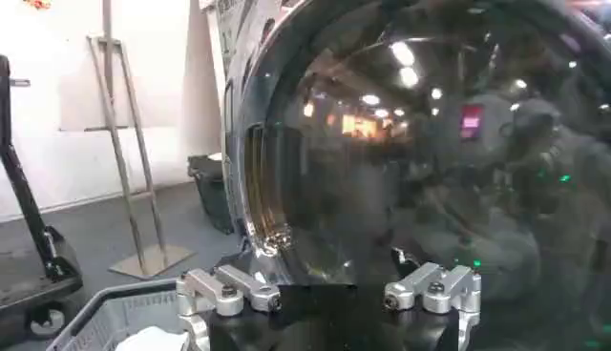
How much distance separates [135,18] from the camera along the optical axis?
1.398 m

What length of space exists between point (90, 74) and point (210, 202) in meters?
0.800

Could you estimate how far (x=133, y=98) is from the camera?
4.574 feet

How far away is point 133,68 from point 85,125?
33.2 centimetres

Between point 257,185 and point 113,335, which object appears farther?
point 113,335

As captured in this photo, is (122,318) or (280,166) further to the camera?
(122,318)

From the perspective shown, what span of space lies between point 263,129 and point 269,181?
7.9 cm

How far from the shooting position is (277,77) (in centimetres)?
39.6

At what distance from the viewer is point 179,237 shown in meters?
1.797

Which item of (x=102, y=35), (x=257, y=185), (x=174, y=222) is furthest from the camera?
(x=174, y=222)

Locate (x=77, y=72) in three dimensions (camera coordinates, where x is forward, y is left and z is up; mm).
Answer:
(1243, 920, 431)

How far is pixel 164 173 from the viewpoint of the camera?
3.143m

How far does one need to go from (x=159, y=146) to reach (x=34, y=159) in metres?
0.989

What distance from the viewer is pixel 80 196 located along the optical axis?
2.917 meters

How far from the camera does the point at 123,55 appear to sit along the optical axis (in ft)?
4.456

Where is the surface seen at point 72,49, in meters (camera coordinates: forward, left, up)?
(1.225, 0.929, 0.518)

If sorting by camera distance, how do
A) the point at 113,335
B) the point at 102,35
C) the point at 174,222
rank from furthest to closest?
the point at 174,222 → the point at 102,35 → the point at 113,335

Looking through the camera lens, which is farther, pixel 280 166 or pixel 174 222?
pixel 174 222

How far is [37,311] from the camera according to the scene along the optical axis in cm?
97.5

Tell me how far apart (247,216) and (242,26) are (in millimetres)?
257

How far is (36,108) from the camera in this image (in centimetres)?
266.0

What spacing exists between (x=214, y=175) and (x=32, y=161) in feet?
7.046

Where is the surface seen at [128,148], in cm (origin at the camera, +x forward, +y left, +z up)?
(296.1, 170.3, 31.2)
